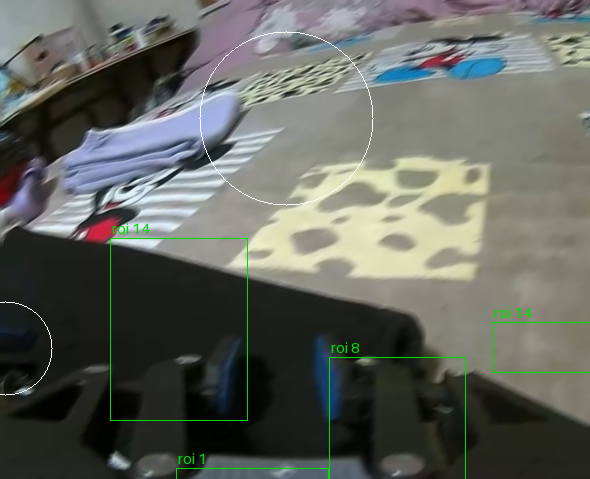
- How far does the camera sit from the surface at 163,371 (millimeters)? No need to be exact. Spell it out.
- eighty-six millimetres
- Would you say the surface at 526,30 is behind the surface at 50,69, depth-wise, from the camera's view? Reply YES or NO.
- NO
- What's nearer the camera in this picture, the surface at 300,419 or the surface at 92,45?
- the surface at 300,419
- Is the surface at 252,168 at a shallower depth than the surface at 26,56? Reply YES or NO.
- YES
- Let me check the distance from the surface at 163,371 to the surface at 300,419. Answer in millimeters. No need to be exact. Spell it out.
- fifty-six millimetres
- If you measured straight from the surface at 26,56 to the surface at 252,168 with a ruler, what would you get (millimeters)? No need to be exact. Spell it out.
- one thousand eight hundred ninety-two millimetres
